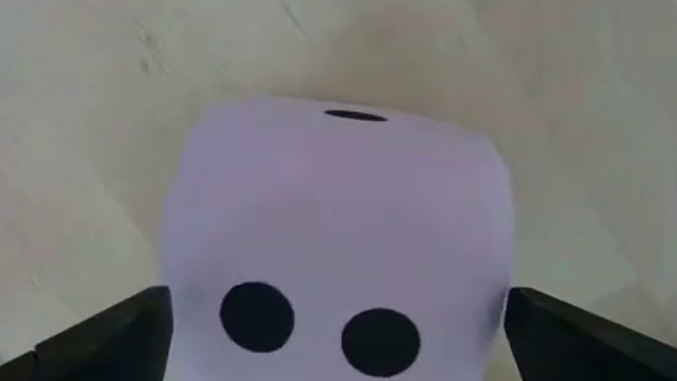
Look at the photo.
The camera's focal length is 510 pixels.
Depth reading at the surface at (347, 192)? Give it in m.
Estimated at 0.121 meters.
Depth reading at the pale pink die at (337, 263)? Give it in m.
Estimated at 0.121 meters.
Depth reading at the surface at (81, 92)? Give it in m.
Estimated at 0.187 meters.
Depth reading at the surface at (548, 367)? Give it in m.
Estimated at 0.094 meters.
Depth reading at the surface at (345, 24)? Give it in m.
Estimated at 0.182 meters.
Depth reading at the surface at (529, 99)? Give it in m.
Estimated at 0.188 meters.
